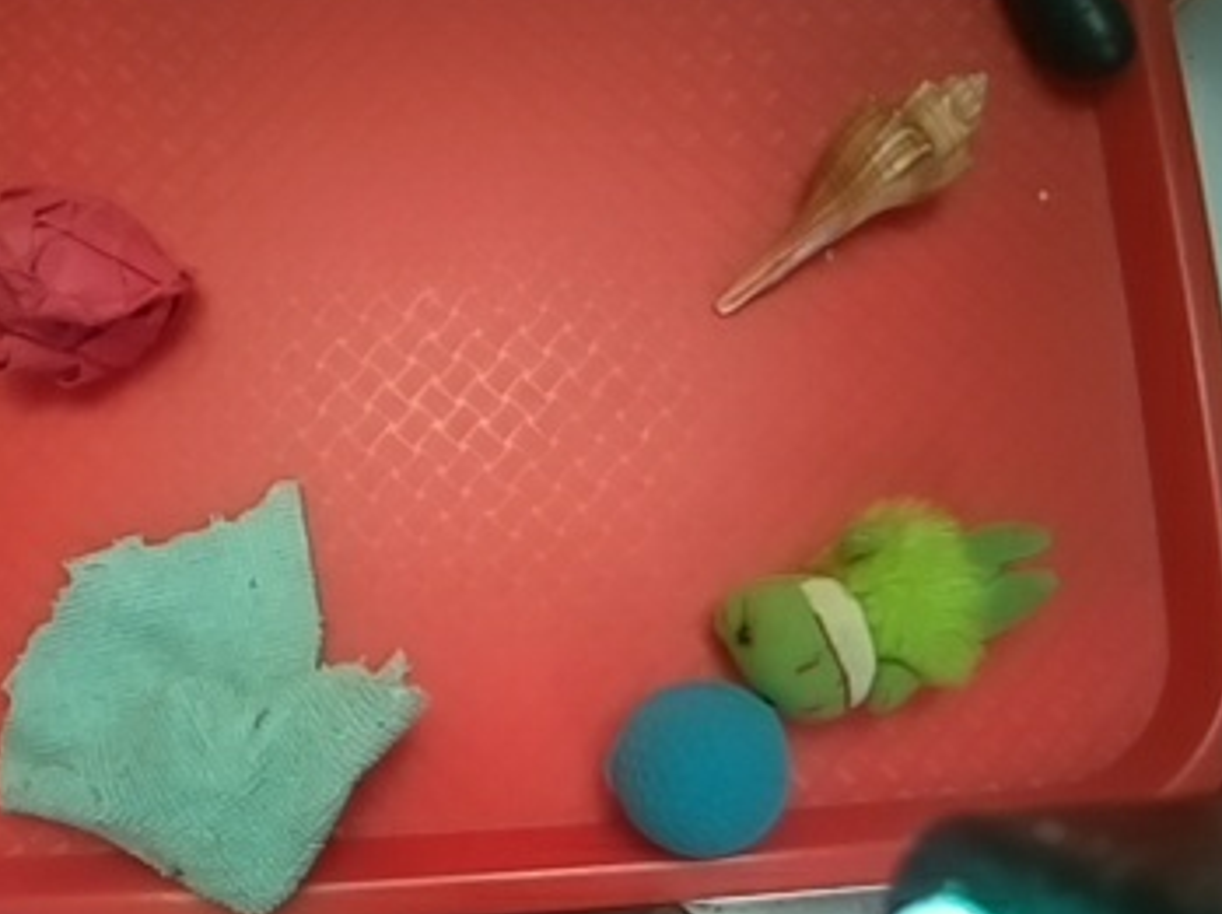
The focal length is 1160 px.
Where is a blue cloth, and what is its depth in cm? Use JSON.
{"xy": [190, 709], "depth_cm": 26.4}
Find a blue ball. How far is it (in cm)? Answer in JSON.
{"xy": [705, 768], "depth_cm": 26.5}
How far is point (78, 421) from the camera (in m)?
0.289
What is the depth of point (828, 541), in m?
0.293
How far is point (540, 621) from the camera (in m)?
0.289
